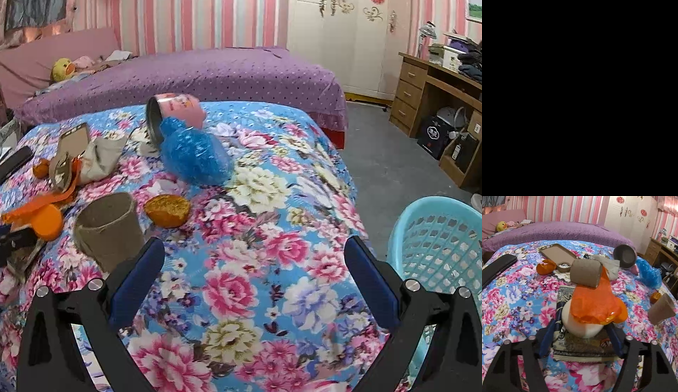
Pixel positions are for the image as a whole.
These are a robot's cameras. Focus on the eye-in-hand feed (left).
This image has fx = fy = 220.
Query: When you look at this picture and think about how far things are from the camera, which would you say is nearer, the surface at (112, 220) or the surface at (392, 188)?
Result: surface at (112, 220)
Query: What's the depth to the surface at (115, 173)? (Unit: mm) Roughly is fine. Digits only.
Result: 254
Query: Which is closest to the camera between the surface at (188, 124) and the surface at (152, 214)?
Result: surface at (152, 214)
